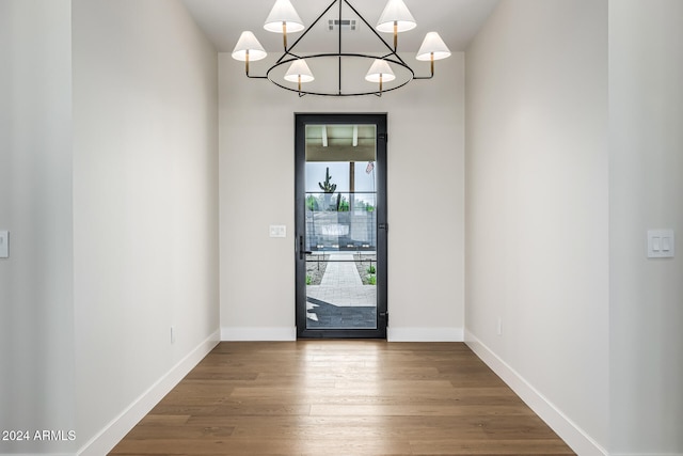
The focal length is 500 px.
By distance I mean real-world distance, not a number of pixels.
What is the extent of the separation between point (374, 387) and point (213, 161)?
252cm

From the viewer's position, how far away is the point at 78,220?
7.32 feet

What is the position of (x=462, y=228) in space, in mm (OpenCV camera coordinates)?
(1176, 0, 4898)

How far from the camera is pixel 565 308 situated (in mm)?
2627

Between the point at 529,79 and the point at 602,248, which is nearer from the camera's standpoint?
the point at 602,248

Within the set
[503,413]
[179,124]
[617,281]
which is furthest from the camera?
[179,124]

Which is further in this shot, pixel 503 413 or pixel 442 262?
pixel 442 262

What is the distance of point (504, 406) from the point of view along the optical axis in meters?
3.13

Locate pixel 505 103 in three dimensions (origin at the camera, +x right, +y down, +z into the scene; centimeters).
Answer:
(117, -89, 361)

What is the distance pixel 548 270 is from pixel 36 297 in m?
2.57

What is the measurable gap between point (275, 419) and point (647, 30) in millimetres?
2701

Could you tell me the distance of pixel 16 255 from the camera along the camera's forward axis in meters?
2.20

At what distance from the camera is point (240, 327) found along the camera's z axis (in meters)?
4.91

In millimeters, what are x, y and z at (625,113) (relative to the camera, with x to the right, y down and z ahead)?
(1229, -493, 2180)

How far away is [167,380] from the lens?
3367mm

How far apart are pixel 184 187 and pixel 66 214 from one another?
62.9 inches

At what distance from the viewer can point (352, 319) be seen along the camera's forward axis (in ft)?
16.4

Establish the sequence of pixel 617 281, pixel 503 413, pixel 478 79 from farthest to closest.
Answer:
pixel 478 79
pixel 503 413
pixel 617 281

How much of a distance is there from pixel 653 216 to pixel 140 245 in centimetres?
264

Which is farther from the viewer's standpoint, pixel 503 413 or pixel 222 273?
pixel 222 273

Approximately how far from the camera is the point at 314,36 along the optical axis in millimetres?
4457

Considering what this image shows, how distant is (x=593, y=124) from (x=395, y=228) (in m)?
2.74

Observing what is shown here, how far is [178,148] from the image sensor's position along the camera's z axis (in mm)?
3641
